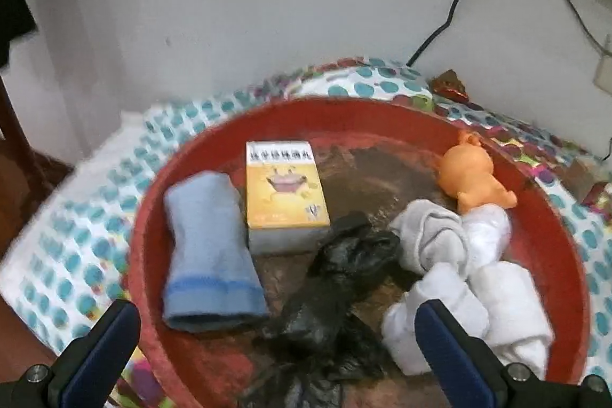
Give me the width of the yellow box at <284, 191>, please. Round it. ~5 centimetres
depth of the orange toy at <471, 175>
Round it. ~22 centimetres
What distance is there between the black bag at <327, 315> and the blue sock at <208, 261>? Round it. ~6 centimetres
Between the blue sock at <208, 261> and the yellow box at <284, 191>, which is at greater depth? The yellow box
